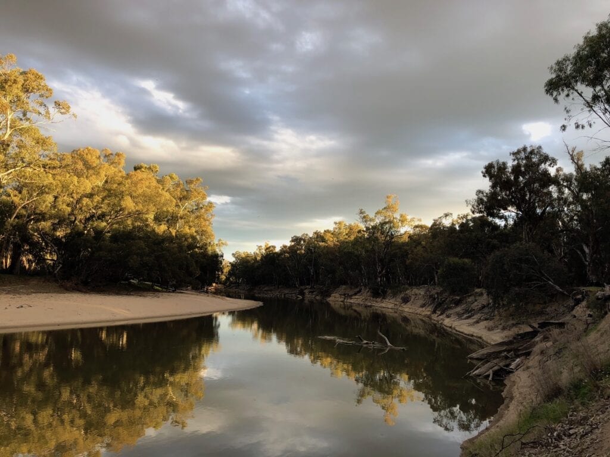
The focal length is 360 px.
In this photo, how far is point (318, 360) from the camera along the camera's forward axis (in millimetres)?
23109

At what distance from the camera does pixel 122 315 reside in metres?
37.0

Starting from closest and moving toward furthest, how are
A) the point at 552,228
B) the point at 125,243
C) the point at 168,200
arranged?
the point at 552,228
the point at 125,243
the point at 168,200

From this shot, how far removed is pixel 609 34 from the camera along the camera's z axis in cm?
1748

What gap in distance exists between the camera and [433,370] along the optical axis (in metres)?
21.4

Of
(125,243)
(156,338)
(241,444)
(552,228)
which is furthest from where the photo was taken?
(125,243)

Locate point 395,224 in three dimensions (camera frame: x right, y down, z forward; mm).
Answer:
(17786, -763, 71688)

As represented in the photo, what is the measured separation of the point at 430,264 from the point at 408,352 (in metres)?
36.7

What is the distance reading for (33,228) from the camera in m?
40.5

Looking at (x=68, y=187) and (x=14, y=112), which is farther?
(x=68, y=187)

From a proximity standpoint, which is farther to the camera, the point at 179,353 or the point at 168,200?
the point at 168,200

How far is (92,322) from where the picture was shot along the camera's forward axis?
3262cm

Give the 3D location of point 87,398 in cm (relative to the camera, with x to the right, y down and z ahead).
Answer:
(-808, 633, 1350)

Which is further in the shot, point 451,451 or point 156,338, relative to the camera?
point 156,338

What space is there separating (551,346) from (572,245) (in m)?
26.7

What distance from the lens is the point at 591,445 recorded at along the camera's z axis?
6242mm

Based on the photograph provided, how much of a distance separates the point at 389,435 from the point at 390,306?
57.9 metres

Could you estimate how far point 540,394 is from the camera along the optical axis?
10547 mm

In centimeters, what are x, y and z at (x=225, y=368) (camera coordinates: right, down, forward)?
(-438, 770, 2005)

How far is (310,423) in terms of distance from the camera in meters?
12.6

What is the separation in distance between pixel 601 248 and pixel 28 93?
50576 mm

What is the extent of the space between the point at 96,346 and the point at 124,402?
37.9 feet

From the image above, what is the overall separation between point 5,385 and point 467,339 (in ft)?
105
